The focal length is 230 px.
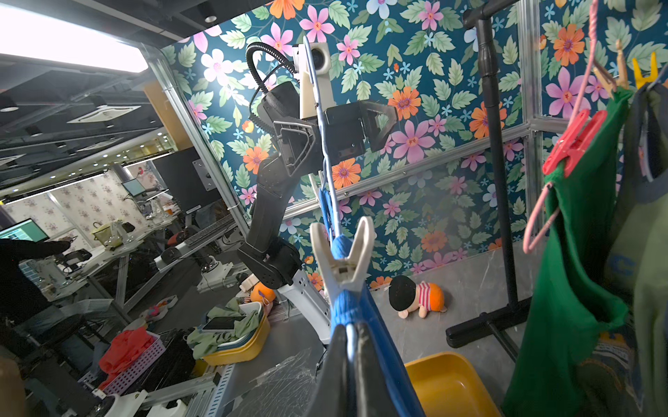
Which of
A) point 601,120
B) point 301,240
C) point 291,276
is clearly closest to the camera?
point 601,120

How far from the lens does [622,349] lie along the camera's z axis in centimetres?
32.6

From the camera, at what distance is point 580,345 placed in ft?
1.01

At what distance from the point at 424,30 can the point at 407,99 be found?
17.2cm

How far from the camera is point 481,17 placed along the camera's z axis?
0.38 meters

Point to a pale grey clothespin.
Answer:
[344, 279]

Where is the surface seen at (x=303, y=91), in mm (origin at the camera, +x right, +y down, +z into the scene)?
(-54, -137, 306)

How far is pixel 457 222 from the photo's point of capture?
0.90 metres

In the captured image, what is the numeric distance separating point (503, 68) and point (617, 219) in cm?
61.9

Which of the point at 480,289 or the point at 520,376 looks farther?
the point at 480,289

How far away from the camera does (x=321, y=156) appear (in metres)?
0.27

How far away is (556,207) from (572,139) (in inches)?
2.67

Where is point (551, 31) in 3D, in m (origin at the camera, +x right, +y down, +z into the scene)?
(0.536, -0.417, 0.605)

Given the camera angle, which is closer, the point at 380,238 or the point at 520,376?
the point at 520,376

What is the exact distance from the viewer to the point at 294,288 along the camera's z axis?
0.55m

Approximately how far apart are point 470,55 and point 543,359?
71.0cm

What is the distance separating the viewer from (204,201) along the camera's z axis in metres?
0.93

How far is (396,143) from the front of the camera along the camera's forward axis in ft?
2.54
